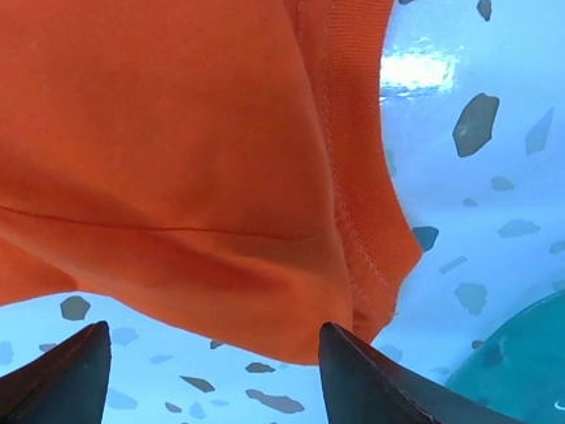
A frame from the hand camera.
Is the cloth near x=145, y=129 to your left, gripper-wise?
yes
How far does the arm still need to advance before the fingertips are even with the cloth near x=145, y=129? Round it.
about 5 cm
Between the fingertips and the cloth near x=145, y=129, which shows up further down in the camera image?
the fingertips
